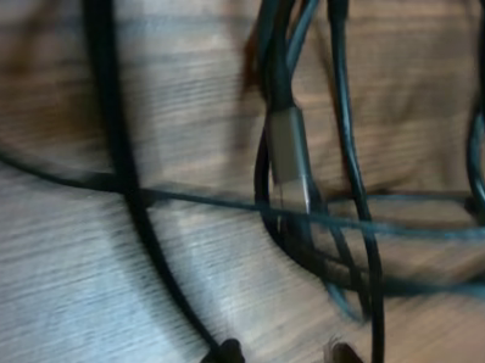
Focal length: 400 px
Input: How far off is the metal-tipped plug from whoever took this picture (inches)?
Output: around 5.4 inches
Input: Not the length, the width: how wide is the metal-tipped plug (inches)?
Output: around 0.5 inches
Input: The metal-tipped plug, length end to end (inches)?
Output: around 1.4 inches
